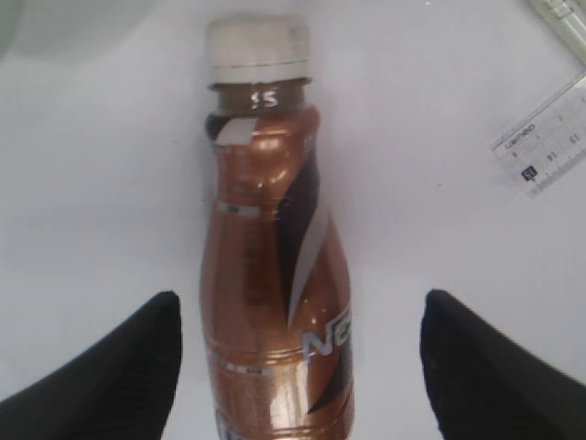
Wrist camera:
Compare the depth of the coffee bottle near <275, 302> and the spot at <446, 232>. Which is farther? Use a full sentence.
Ranking the coffee bottle near <275, 302> and the spot at <446, 232> by depth, the farther comes out as the spot at <446, 232>.
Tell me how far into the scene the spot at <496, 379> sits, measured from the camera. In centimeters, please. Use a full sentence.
Measured from the camera, the spot at <496, 379> is 8.0 centimeters away.
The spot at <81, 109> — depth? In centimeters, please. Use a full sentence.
The camera sees the spot at <81, 109> at a depth of 17.3 centimeters.
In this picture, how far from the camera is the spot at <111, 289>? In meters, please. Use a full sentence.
The camera is separated from the spot at <111, 289> by 0.202 meters.
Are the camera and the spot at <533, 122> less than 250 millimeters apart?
yes
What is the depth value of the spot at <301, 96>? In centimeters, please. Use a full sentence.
From the lens, the spot at <301, 96> is about 13.7 centimeters away.
